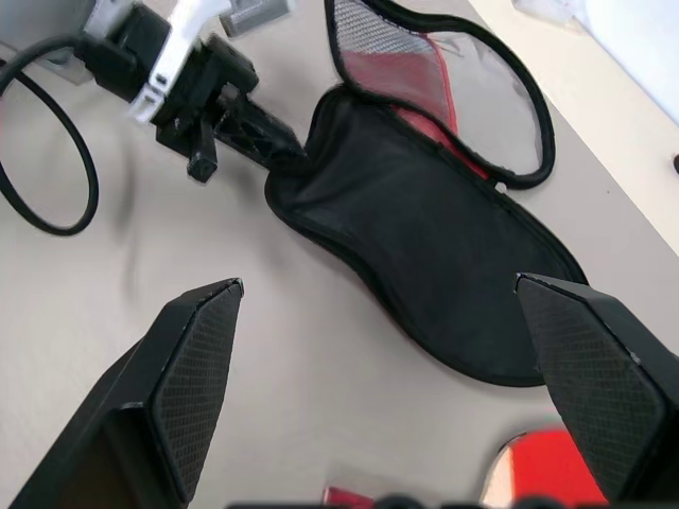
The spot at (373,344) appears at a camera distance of 258 mm.
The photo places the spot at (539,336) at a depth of 94 mm.
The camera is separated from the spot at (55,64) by 193 mm.
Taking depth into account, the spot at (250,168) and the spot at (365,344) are 147 mm apart.
